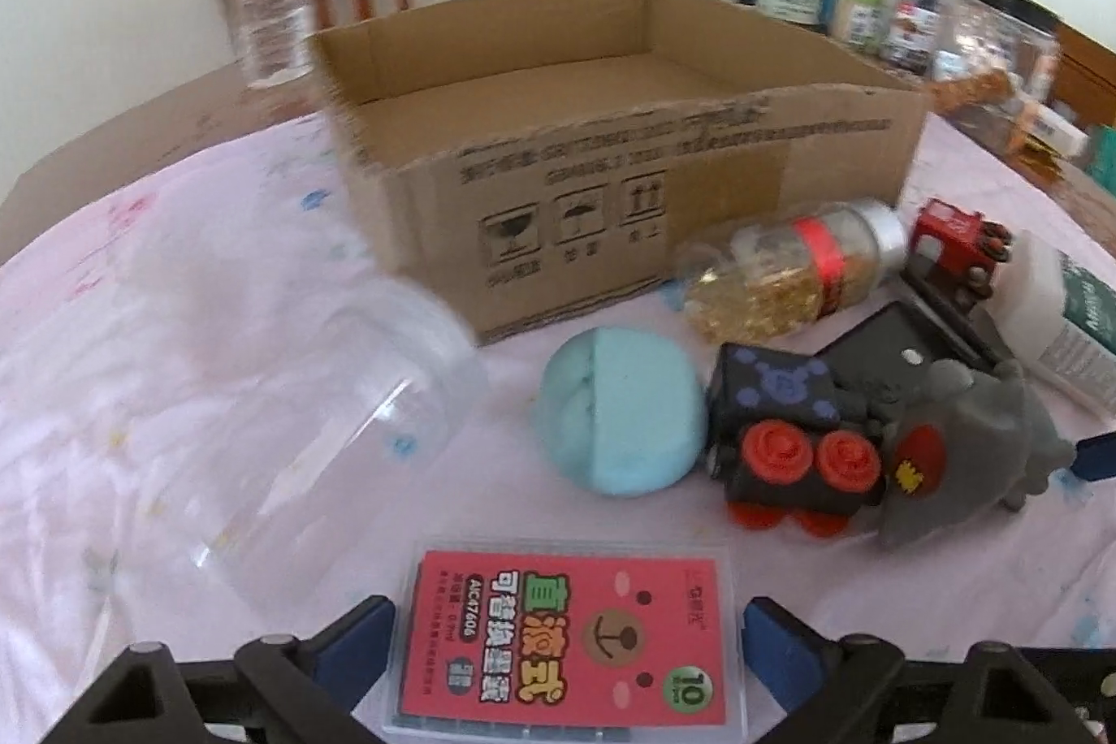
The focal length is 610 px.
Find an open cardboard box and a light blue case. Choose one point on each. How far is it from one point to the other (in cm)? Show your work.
Open cardboard box: pixel (620, 144), depth ≈ 16.8 cm
Light blue case: pixel (620, 413), depth ≈ 16.7 cm
Gap across the image ≈ 8.4 cm
Depth gap = 16.8 − 16.7 = 0.1 cm
Straight-line distance = √(gap across the image² + depth gap²) = √(8.4² + 0.1²) = 8.4 cm
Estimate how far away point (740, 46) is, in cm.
29.9
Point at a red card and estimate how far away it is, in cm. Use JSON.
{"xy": [571, 644], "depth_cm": 13.6}
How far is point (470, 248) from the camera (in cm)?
17.4
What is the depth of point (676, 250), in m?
0.206
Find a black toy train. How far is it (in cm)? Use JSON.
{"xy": [790, 445], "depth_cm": 15.2}
